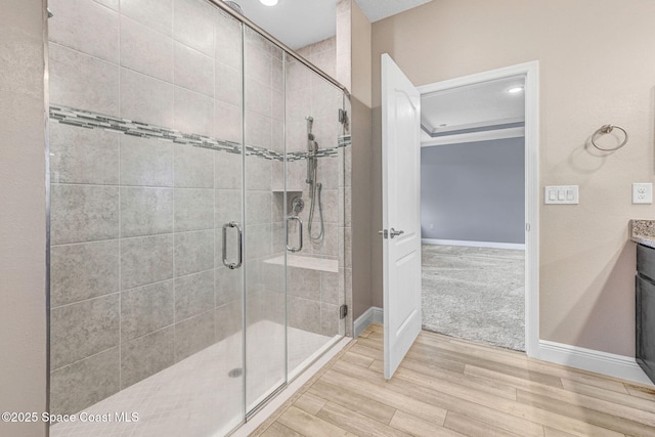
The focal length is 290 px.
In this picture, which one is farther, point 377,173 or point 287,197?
point 377,173

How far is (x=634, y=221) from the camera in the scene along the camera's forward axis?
5.78ft

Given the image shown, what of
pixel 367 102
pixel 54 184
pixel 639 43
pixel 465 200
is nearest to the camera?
pixel 54 184

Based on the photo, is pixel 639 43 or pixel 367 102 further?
pixel 367 102

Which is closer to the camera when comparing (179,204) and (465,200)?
(179,204)

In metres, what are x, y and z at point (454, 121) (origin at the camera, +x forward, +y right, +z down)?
(5.93, 2.58, -1.97)

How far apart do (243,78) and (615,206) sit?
241cm

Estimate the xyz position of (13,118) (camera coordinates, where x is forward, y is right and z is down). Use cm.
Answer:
(69, -74, -24)

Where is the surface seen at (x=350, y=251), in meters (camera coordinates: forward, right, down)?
(2.36, 0.19, 0.26)

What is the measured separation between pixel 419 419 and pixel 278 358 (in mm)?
881

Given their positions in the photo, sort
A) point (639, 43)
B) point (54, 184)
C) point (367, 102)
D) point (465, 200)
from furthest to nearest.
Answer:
point (465, 200), point (367, 102), point (639, 43), point (54, 184)

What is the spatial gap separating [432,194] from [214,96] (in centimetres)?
663

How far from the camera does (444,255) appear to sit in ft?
20.0

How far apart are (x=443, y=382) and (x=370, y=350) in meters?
0.55

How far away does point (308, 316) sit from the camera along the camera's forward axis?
2344 mm

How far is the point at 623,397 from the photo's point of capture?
1.63 m

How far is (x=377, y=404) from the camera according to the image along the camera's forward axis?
159 centimetres

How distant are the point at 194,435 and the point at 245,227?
1.05 meters

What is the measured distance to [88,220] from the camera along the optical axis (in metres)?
1.57

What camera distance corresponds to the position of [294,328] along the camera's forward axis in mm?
2158

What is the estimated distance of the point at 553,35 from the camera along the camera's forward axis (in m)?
1.96

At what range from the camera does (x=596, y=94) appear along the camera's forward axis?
6.05ft

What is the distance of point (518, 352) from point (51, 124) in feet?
10.4
